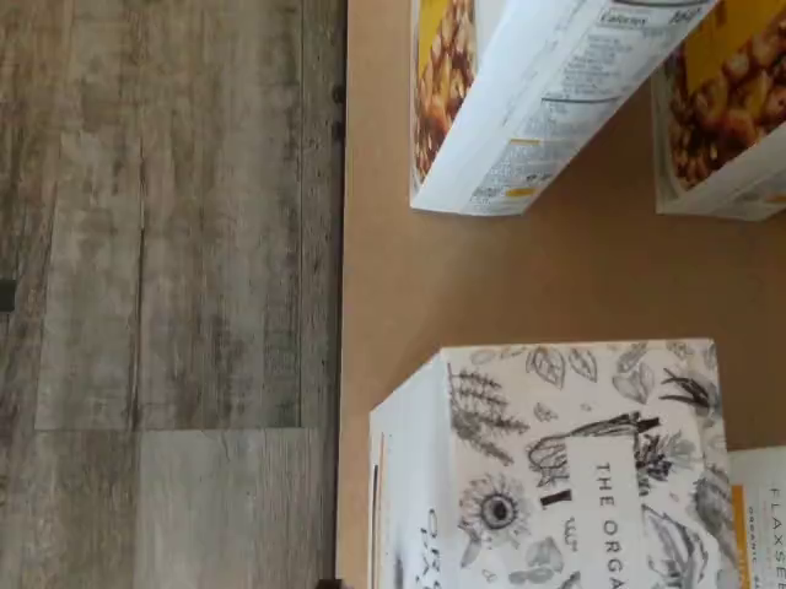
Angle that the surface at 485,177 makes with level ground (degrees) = 89 deg
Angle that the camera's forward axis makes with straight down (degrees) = 15 deg
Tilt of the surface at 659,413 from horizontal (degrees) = 6 deg
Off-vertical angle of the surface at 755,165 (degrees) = 1 deg
